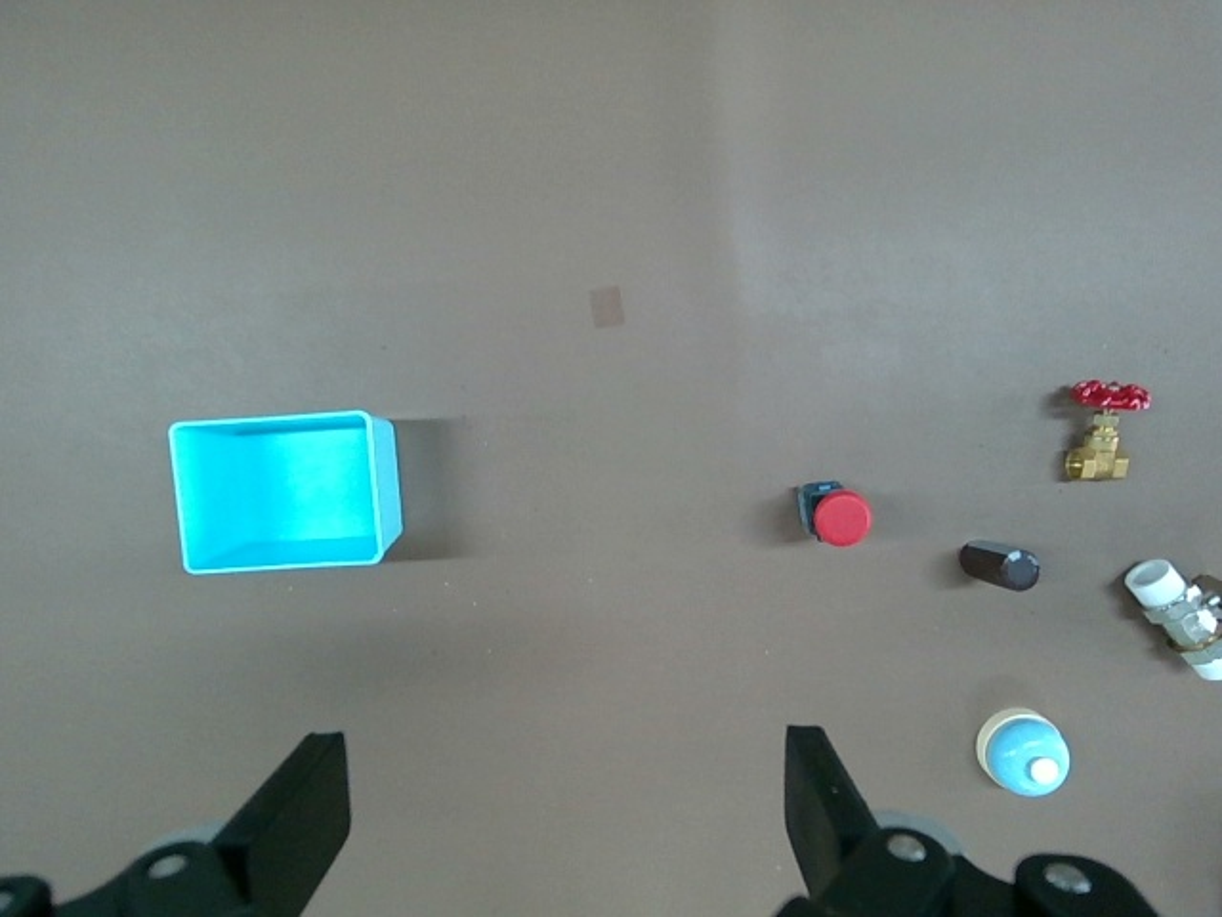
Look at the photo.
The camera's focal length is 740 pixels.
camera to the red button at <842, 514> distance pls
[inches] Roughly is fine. 20 inches
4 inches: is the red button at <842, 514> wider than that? No
